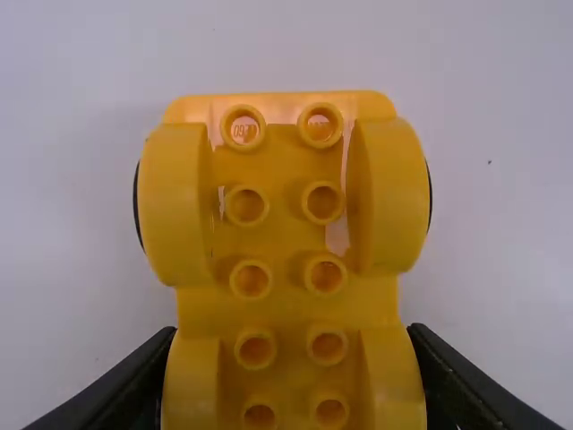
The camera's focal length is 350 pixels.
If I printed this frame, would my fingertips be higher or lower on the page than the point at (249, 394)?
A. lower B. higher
B
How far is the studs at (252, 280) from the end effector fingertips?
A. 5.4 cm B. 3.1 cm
B
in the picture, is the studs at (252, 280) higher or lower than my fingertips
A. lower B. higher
B
